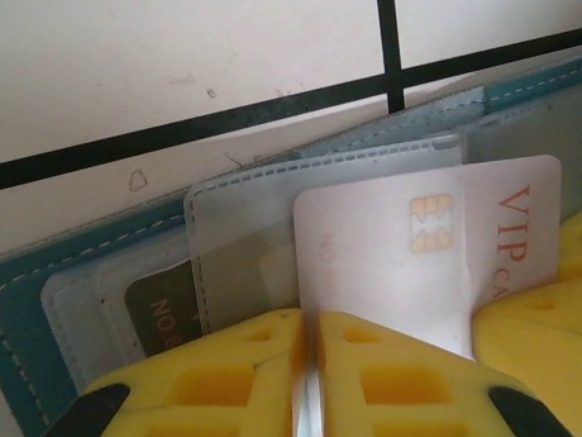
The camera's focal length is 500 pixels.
L/R offset to the dark grey VIP card from the tips?
(1) right 2.5 centimetres
(2) left 2.5 centimetres
-> (2)
What distance separates the dark grey VIP card from the camera?
(1) 5.4 centimetres
(2) 3.4 centimetres
(3) 8.6 centimetres
(4) 2.1 centimetres
-> (3)
Up or down, in the image from the gripper's camera, to point the fingers at the dark grey VIP card?
(1) up
(2) down
-> (1)
